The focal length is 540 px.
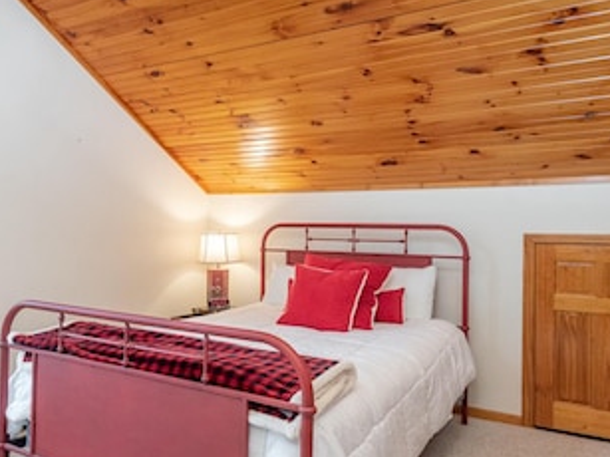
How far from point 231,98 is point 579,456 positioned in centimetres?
278

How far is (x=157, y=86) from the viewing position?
11.3ft

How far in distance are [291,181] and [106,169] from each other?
1.31m

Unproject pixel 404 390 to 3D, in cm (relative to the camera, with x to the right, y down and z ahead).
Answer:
(40, 66, 218)

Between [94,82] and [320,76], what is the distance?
1546 millimetres

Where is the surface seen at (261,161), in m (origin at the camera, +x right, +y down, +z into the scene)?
(-0.33, -0.47, 3.92)

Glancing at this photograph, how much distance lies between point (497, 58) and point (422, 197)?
3.99ft

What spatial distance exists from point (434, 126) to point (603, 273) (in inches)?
49.9

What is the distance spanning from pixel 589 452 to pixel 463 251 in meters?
1.29

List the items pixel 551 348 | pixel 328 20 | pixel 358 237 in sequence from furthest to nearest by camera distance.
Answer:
pixel 358 237 > pixel 551 348 > pixel 328 20

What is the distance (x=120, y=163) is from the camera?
3.70 meters

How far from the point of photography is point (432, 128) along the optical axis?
3125 mm

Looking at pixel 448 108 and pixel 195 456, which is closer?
pixel 195 456

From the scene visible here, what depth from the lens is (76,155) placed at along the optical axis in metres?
3.39

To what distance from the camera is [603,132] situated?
2858mm

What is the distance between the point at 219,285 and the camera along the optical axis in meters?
4.20

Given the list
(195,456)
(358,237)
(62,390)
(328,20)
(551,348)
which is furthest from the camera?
(358,237)

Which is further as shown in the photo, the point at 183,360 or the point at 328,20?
the point at 328,20

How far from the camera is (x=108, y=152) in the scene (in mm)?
3611

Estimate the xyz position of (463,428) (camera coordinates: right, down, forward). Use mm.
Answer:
(956, 1220, 3274)

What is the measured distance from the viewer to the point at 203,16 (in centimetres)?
282

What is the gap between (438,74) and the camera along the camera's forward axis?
276cm

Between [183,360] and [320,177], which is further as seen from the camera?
[320,177]
